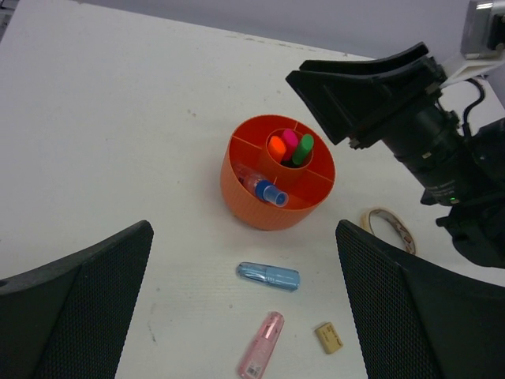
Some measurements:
Toward the pink capsule seen at (261, 355), the blue capsule seen at (268, 275) needs a camera-frame move of 0.010 meters to the left, 0.082 meters down and 0.047 meters back.
With respect to the spray bottle seen at (270, 192), the fingertips show up on the left side of the frame.
